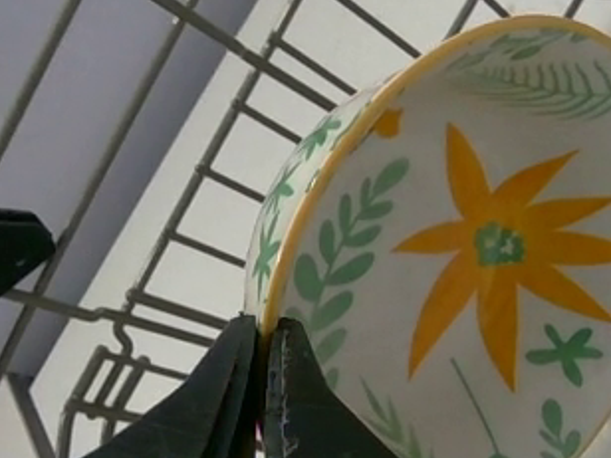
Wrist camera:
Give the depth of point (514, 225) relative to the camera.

7.9 in

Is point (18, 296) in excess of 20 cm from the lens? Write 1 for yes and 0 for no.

1

